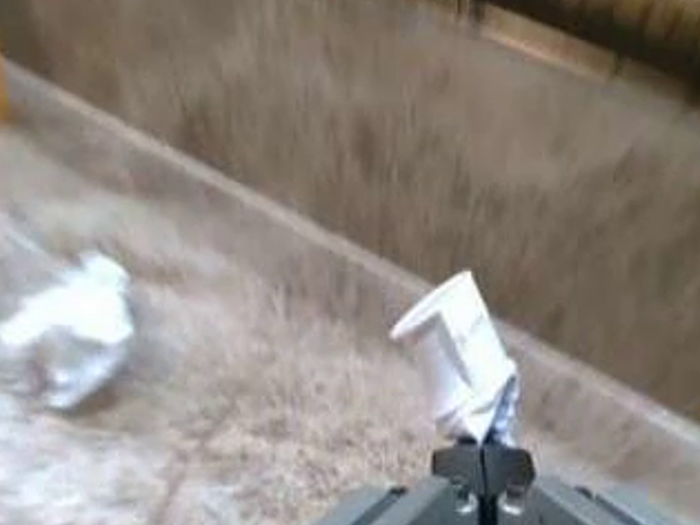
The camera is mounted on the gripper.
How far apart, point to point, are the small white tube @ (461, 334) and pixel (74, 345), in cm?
It's about 20.6 cm.

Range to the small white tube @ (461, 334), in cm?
Around 21.8 cm.

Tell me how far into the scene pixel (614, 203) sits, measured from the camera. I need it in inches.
Roughly 13.9 in from the viewpoint.

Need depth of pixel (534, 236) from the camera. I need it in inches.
It's about 15.0 in away.

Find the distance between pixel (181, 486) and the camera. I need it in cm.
Somewhere near 33.3 cm.

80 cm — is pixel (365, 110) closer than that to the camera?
yes

